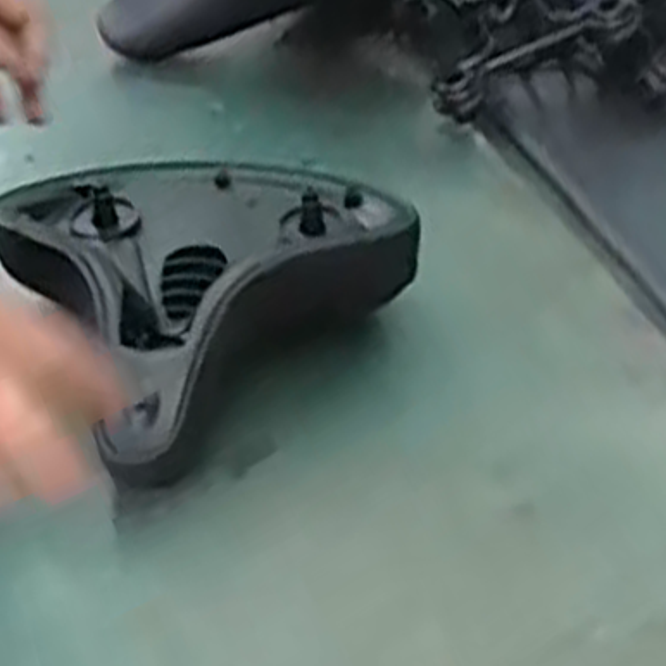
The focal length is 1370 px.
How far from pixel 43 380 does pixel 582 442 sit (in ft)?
0.991

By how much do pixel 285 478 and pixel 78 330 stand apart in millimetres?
148

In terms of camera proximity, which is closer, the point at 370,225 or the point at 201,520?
the point at 201,520

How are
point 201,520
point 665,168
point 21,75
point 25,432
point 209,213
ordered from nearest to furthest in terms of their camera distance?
point 25,432 < point 201,520 < point 21,75 < point 209,213 < point 665,168

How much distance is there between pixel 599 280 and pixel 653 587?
243 mm

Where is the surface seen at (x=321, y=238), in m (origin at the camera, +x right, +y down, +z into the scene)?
(-0.006, -0.053, 0.782)

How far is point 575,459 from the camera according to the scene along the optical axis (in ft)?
2.385

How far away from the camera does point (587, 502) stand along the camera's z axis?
70.3 centimetres

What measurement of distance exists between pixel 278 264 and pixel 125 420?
0.127 metres

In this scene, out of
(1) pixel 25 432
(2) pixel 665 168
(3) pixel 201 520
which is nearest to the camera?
(1) pixel 25 432

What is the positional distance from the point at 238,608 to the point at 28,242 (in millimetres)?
256

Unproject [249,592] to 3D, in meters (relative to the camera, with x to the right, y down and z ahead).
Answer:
(-0.040, 0.124, 0.652)

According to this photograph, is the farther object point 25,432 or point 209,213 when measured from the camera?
point 209,213

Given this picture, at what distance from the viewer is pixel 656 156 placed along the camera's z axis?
0.989m

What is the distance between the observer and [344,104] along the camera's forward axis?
3.629 ft

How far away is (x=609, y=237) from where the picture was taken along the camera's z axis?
0.888 metres

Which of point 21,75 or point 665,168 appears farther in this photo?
point 665,168

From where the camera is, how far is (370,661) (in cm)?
61.3

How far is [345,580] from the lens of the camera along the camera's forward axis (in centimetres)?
65.4

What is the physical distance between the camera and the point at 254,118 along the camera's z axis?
110.1cm

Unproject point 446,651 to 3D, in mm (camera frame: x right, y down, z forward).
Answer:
(52, 145, 617)

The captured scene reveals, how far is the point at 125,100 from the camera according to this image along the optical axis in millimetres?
1104

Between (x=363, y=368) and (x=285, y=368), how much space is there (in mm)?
44
